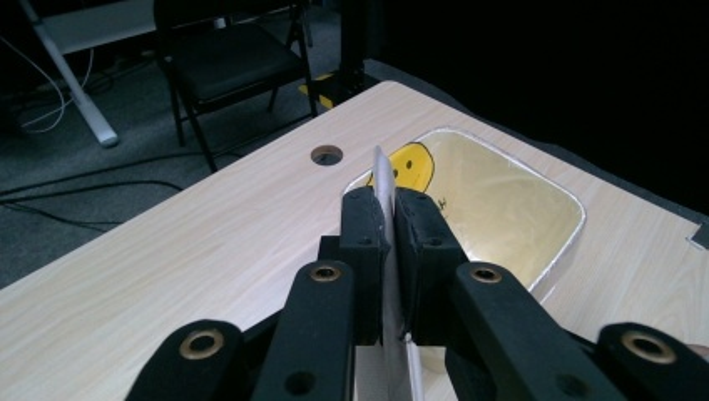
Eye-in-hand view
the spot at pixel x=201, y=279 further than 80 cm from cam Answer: No
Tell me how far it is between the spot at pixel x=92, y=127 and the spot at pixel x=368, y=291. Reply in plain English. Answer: Close to 190.7 cm.
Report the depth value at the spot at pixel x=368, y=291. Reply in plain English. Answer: I'd say 8.0 cm.
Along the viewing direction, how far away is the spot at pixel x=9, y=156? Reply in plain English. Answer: Looks like 149.8 cm.
